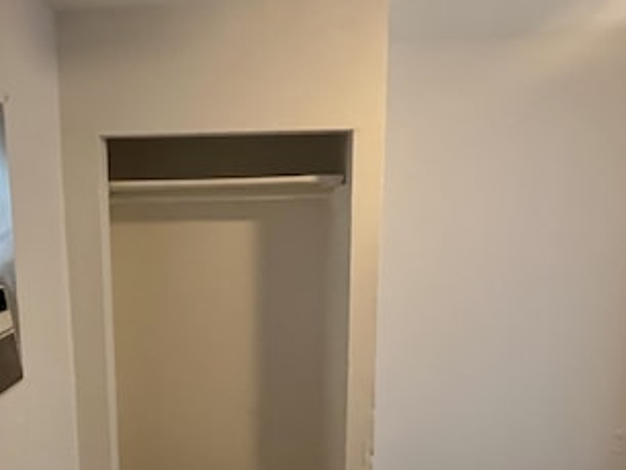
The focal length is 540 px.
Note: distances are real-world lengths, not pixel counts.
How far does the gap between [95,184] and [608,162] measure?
2.28 metres

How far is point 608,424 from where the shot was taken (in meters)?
2.94

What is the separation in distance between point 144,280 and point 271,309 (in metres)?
0.66

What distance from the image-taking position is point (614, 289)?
291 centimetres

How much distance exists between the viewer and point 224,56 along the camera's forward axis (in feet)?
6.85

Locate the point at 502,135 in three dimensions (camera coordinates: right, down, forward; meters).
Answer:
(0.80, -0.43, 2.83)

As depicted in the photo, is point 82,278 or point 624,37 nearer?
point 82,278

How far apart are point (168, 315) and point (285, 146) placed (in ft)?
3.32

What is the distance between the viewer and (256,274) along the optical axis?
8.88ft

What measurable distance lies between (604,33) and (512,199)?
78 cm

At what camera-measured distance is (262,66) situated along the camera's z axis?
6.91 feet

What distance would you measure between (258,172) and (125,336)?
1070 millimetres

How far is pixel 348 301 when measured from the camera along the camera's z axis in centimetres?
220

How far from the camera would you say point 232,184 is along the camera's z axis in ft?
7.89

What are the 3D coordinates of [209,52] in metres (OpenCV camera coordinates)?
(-0.41, -0.68, 2.08)

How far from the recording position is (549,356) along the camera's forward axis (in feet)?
9.50

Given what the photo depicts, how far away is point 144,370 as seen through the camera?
2.67 m

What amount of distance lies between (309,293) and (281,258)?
225 millimetres

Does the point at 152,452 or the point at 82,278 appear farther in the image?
the point at 152,452

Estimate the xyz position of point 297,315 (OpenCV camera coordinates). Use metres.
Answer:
(-0.10, 0.41, 2.75)

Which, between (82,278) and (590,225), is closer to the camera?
(82,278)
